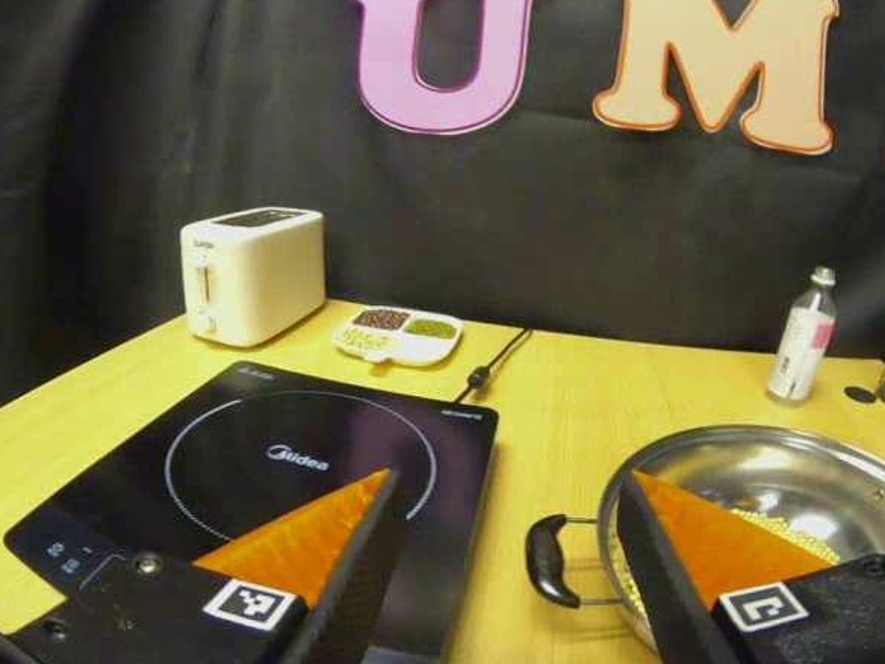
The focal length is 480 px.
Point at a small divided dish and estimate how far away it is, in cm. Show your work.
Location: (397, 335)
Endpoints: (338, 331), (459, 342)
Span in pixels = sqrt((459 - 338)^2 + (342 - 331)^2) = 121 px
True span ≈ 15.6 cm
Depth = focal length * true span / span in pixels = 480 * 15.6 / 121 = 61.9 cm
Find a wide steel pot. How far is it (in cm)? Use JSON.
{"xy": [831, 480], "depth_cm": 27.7}
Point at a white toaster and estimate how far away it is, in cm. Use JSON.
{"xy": [251, 273], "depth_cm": 50.3}
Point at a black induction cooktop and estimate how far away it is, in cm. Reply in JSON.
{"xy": [271, 465], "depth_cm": 27.8}
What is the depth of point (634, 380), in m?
0.56
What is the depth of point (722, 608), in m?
0.06
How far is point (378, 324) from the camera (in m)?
0.62
